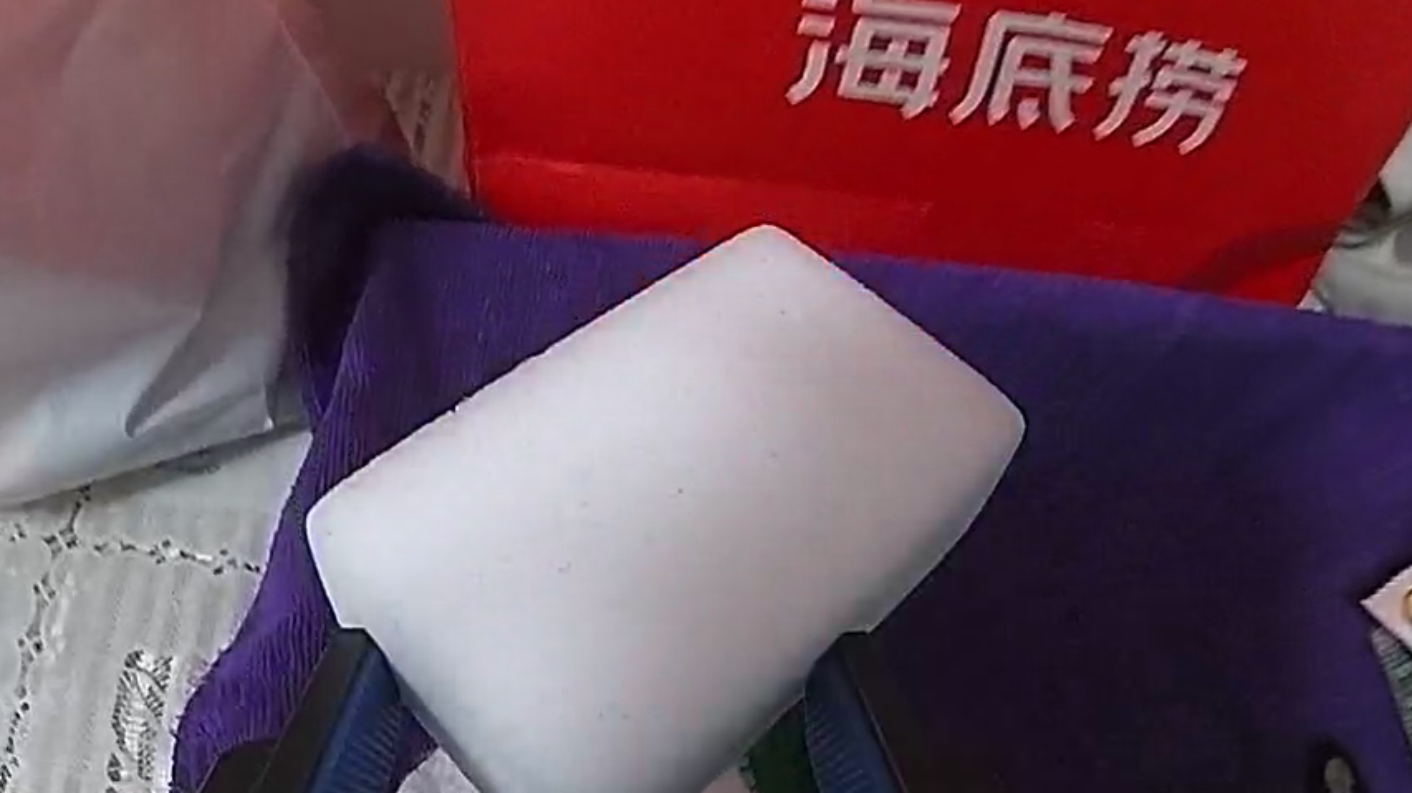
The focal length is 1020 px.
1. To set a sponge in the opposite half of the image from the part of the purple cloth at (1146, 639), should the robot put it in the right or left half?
Left.
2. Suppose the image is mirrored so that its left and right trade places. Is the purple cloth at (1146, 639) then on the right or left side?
Left.
